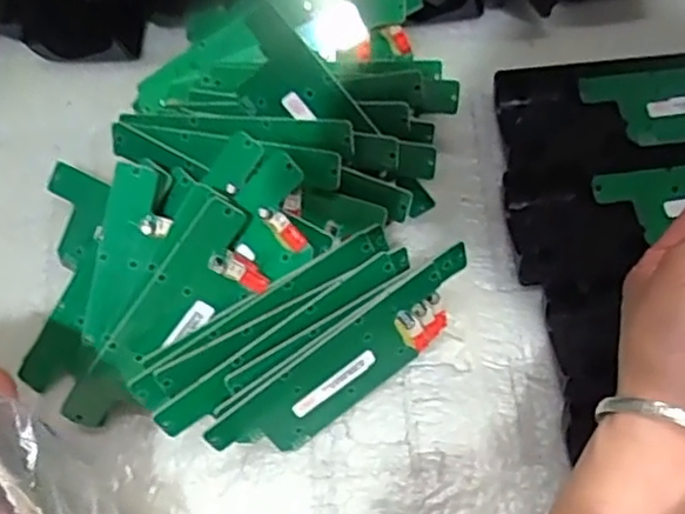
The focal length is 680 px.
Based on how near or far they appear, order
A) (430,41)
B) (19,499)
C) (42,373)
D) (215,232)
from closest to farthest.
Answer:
(19,499), (215,232), (42,373), (430,41)

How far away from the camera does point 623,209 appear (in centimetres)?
40.1

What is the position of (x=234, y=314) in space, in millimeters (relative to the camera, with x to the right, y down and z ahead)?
(-53, 30, 345)

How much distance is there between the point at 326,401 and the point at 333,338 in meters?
0.040

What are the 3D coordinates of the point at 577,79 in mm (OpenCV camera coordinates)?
(151, -111, 444)

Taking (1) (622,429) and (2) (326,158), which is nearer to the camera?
(1) (622,429)

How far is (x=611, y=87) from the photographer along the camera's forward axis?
1.456 feet

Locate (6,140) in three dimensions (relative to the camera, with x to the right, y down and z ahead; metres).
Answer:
(-0.212, -0.070, 0.469)

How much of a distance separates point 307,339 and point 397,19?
0.218m

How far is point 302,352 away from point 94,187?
0.574 ft

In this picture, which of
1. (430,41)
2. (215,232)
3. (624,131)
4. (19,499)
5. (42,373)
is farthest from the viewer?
(430,41)

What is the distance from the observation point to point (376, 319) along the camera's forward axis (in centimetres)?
34.1

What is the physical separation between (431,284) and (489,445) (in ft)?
0.303

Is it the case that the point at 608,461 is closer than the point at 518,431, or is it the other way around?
the point at 608,461

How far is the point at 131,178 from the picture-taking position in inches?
13.47

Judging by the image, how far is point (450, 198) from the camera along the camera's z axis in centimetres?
42.2

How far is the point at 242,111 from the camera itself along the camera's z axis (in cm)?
39.8

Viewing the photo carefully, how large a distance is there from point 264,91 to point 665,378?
256mm

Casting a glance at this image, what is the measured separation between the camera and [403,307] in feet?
1.150

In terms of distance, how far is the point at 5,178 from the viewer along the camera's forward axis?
45.6 cm

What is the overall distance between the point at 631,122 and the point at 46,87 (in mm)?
377

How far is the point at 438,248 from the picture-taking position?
411 mm

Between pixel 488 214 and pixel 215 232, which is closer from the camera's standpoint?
pixel 215 232
